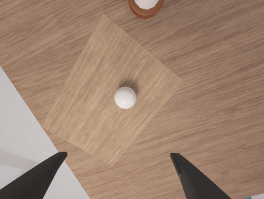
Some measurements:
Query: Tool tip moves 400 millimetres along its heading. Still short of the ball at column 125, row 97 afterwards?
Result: no
